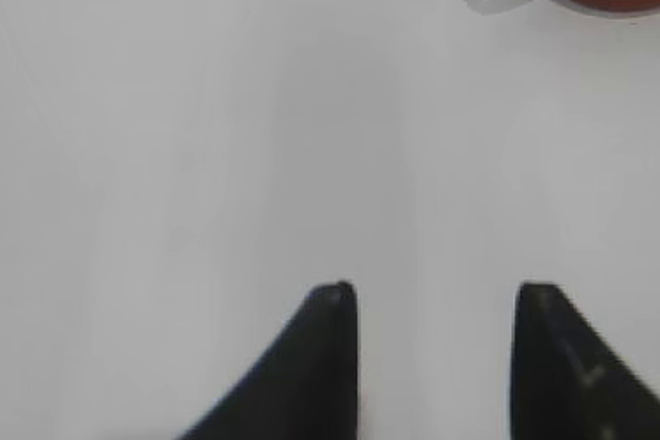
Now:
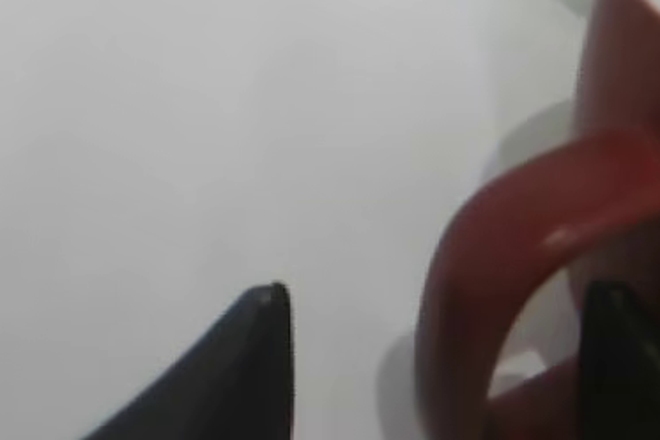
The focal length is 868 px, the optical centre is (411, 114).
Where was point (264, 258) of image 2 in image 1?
out of view
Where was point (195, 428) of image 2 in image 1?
on the gripper
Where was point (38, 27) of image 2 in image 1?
out of view
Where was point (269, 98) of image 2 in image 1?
out of view
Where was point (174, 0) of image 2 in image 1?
out of view
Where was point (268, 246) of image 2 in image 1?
out of view
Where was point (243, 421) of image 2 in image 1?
on the gripper
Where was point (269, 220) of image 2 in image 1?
out of view
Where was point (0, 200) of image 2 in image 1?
out of view
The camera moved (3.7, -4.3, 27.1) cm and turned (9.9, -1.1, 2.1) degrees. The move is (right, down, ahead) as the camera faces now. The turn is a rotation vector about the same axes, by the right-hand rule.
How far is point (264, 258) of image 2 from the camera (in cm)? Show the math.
In image 1: out of view, so can't triangulate
Depth by eye ≈ 18.8 cm
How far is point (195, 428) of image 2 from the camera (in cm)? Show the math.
In image 1: it moves with the camera, so can't triangulate
Depth by eye ≈ 8.1 cm
